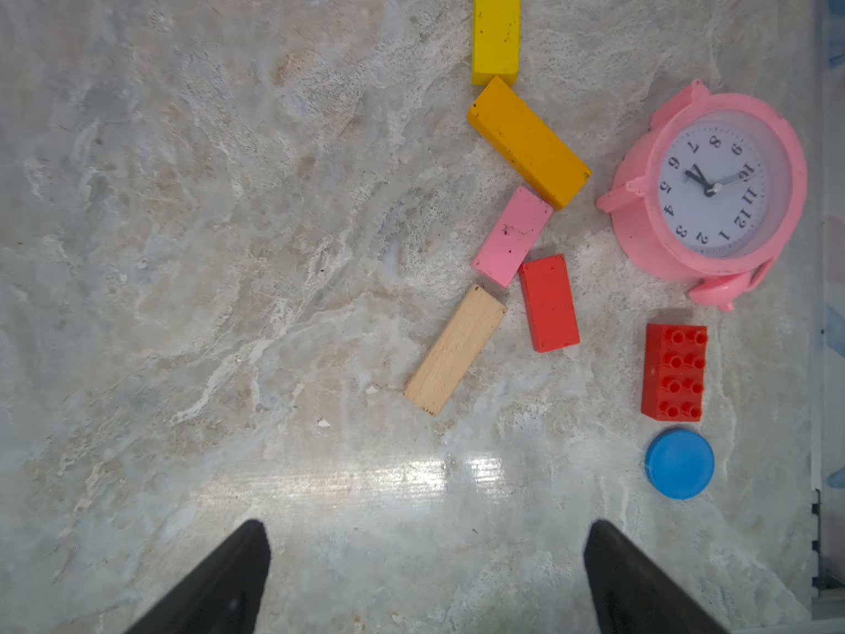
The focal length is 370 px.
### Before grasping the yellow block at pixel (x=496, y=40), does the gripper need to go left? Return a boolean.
False

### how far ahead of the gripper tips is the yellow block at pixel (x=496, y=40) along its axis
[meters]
0.246 metres forward.

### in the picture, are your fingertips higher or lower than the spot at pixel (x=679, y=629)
The fingertips are higher in the picture.

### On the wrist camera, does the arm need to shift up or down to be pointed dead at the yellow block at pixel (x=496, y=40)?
Shift up, then it points at the yellow block at pixel (x=496, y=40).

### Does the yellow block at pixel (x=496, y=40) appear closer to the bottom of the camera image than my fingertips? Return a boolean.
False.

